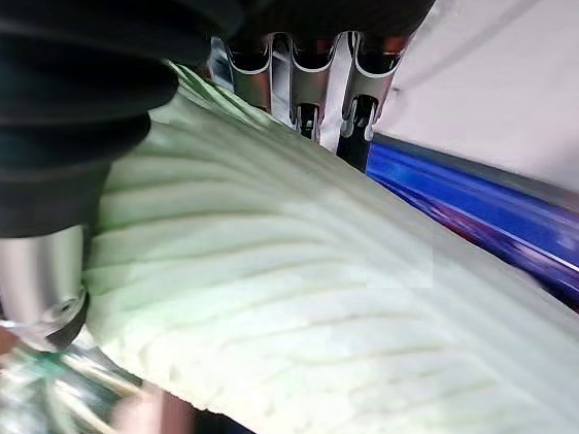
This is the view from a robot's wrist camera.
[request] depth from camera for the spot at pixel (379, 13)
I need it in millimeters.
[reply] 68 mm.
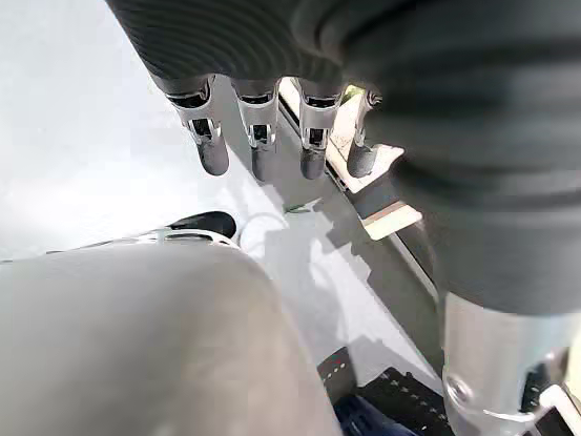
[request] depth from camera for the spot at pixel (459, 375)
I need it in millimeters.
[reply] 77 mm.
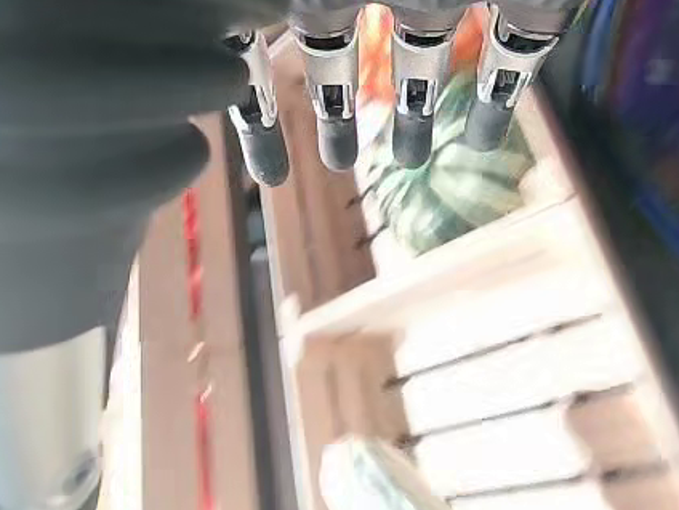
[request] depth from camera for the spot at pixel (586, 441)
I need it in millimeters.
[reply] 459 mm.
